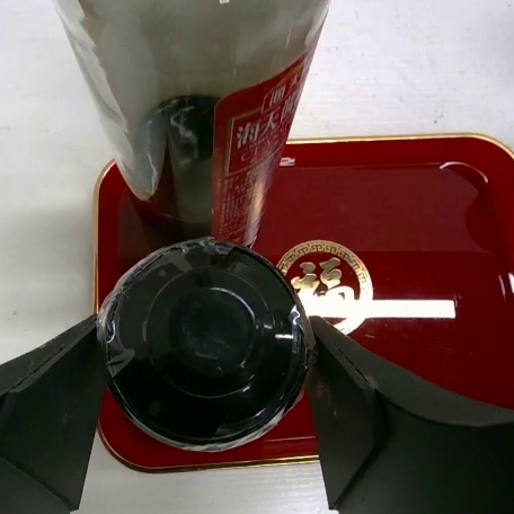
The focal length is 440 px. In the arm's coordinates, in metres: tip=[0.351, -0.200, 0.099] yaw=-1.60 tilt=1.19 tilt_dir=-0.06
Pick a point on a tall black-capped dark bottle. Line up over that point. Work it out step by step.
Tall black-capped dark bottle: at (206, 337)
Where the gripper would land: (205, 325)
Gap right in the picture ≈ 0.000 m
Gap up in the picture ≈ -0.010 m
Picture right, in the arm's axes = (cos(yaw), sin(yaw)) = (cos(-1.60), sin(-1.60)) = (-0.029, -1.000)
Picture up, in the arm's axes = (-sin(yaw), cos(yaw)) = (1.000, -0.029)
Move = gap right · picture right + gap up · picture up = 0.000 · (-0.029, -1.000) + (-0.010) · (1.000, -0.029) = (-0.010, 0.000) m
New position = tip + move = (0.351, -0.200) + (-0.010, 0.000) = (0.341, -0.200) m
Distance to move = √((-0.010)² + 0.000²) = 0.010 m
Lined up before moving (within 0.02 m)? 0.010 < 0.02, so yes
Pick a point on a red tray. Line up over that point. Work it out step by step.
Red tray: at (411, 233)
Where the gripper would land: (205, 325)
Gap right in the picture ≈ 0.122 m
Gap up in the picture ≈ 0.070 m
Picture right, in the arm's axes = (cos(yaw), sin(yaw)) = (cos(-1.60), sin(-1.60)) = (-0.029, -1.000)
Picture up, in the arm's axes = (-sin(yaw), cos(yaw)) = (1.000, -0.029)
Move = gap right · picture right + gap up · picture up = 0.122 · (-0.029, -1.000) + 0.070 · (1.000, -0.029) = (0.066, -0.124) m
New position = tip + move = (0.351, -0.200) + (0.066, -0.124) = (0.417, -0.324) m
Distance to move = √(0.066² + (-0.124)²) = 0.140 m
Lined up before moving (within 0.02 m)? 0.140 ≥ 0.02, so no
